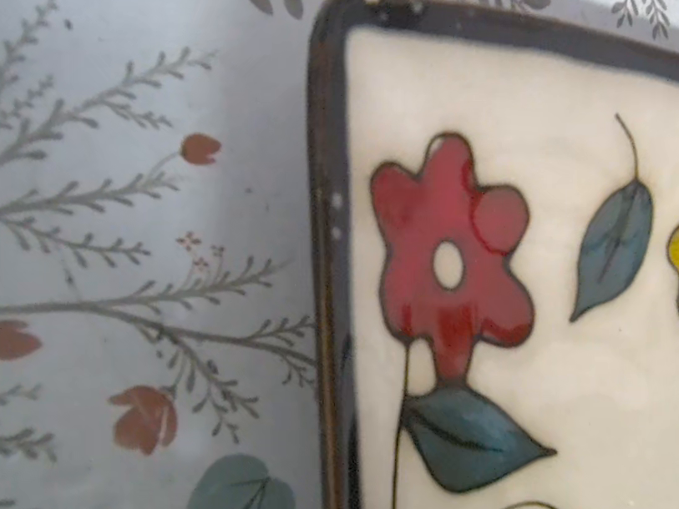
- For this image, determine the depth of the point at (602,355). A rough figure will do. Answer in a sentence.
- The point at (602,355) is at a depth of 12 centimeters.
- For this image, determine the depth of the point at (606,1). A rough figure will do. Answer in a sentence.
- The point at (606,1) is at a depth of 16 centimeters.
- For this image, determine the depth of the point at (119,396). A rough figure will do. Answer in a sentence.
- The point at (119,396) is at a depth of 10 centimeters.
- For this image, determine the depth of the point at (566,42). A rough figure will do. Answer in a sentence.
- The point at (566,42) is at a depth of 11 centimeters.
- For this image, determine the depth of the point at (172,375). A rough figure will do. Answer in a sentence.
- The point at (172,375) is at a depth of 10 centimeters.
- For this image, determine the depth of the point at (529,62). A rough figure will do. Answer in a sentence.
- The point at (529,62) is at a depth of 11 centimeters.
